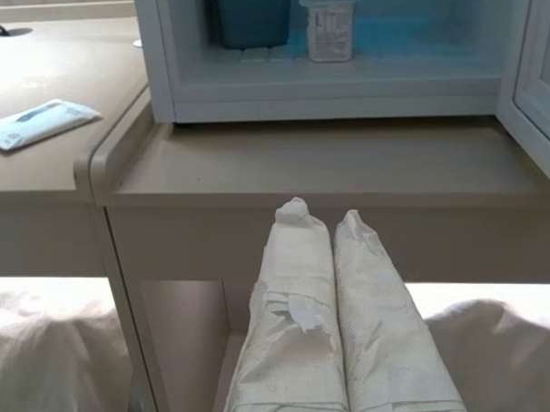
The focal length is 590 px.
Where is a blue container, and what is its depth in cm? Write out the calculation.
Location: (250, 2)
Opposite edges: (212, 12), (290, 10)
Span in pixels = sqrt((290 - 212)^2 + (12 - 10)^2) = 78 px
True span: about 8.7 cm
Depth = focal length * true span / span in pixels = 590 * 8.7 / 78 = 65.8 cm
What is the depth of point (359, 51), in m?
0.633
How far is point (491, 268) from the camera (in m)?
0.556
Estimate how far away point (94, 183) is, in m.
0.533
